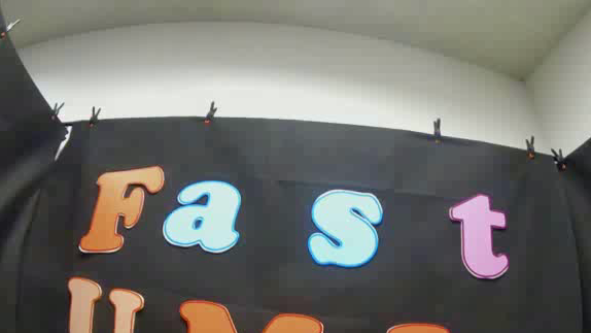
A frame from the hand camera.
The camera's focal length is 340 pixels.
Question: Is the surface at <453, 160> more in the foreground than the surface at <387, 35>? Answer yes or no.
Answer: Yes

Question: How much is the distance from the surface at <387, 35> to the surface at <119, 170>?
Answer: 95.3 inches

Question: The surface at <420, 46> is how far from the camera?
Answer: 103.5 inches

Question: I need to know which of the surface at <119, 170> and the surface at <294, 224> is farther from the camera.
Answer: The surface at <119, 170>

